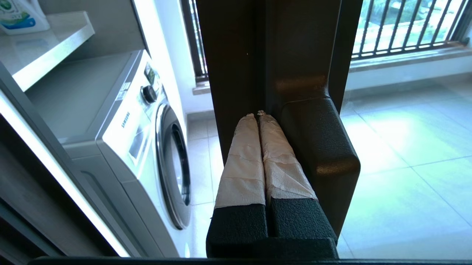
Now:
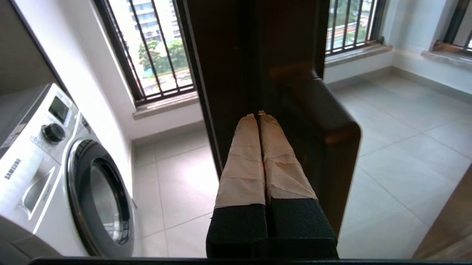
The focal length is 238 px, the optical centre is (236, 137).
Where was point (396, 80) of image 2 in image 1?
out of view
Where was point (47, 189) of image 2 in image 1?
[144, 142]
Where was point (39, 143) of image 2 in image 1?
[139, 101]
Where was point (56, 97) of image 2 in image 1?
[147, 62]
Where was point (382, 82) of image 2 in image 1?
[457, 89]
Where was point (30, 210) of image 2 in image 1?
[135, 158]
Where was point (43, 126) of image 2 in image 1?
[141, 87]
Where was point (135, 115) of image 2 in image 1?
[194, 90]
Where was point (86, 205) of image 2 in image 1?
[168, 162]
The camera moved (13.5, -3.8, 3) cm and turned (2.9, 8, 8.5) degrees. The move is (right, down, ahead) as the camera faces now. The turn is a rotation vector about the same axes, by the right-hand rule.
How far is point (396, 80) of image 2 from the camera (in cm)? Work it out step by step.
In image 1: out of view, so can't triangulate
Estimated depth ≈ 220.0 cm
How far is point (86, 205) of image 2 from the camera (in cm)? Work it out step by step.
In image 1: (168, 162)
Lens distortion: small
Without the rotation = (168, 162) rotated by (-2.9, -8, -8.5) degrees = (135, 189)
Shift in x = 135 − 86 = 49 px
Pixels from centre = 135 − 236 = -101 px
Depth = (focal length × move right − pixels from centre × move ahead) ÷ shift = (238 × 13.5 − (-101) × 3) ÷ 49 = (3213 − (-303)) ÷ 49 = 3516 ÷ 49 = 71.8 cm
